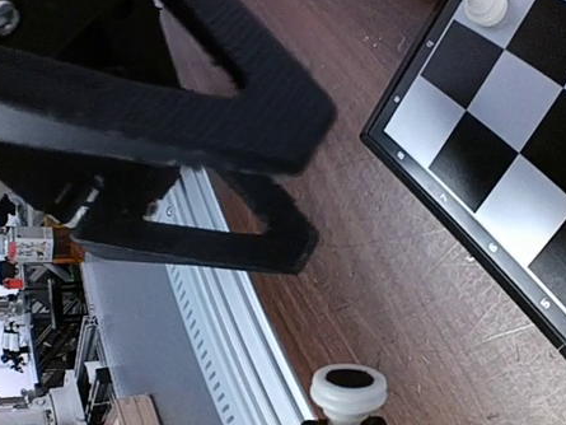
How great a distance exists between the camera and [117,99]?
65 mm

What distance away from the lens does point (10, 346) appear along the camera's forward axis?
2.858 m

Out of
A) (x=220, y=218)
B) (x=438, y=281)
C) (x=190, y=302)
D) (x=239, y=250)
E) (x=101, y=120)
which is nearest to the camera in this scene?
(x=101, y=120)

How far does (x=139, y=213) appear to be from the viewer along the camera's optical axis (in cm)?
13.5

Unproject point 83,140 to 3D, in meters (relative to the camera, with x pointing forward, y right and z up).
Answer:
(0.068, -0.034, 0.012)

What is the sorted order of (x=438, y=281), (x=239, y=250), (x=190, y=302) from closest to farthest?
1. (x=239, y=250)
2. (x=438, y=281)
3. (x=190, y=302)

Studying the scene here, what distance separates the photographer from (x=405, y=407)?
20.9 centimetres

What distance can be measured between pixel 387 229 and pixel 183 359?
295mm

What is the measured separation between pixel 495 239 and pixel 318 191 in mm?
129

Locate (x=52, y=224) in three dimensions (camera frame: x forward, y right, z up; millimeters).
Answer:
(832, -490, -26)

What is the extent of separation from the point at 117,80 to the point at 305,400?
0.256 meters

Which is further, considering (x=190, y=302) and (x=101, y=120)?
(x=190, y=302)

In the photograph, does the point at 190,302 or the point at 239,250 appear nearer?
the point at 239,250

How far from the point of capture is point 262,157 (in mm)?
66

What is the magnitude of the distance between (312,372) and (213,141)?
0.235 metres

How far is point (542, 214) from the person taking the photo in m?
0.141

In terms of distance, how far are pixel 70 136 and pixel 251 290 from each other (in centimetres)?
26.8

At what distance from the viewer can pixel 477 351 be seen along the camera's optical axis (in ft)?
0.581

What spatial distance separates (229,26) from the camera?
0.072m

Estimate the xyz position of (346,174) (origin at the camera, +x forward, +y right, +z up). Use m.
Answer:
(0.248, 0.037, 0.022)

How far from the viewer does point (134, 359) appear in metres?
0.574

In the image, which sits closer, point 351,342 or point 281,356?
point 351,342

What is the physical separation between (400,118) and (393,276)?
0.081 meters
